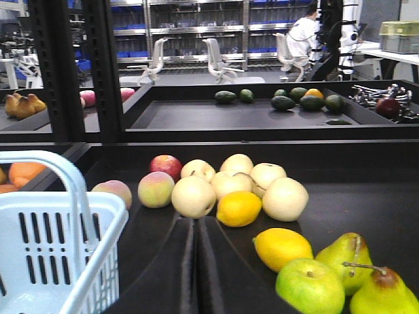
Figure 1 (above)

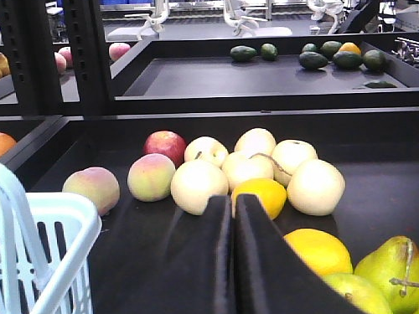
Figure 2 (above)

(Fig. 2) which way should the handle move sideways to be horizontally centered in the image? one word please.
right
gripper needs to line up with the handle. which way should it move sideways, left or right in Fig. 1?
left
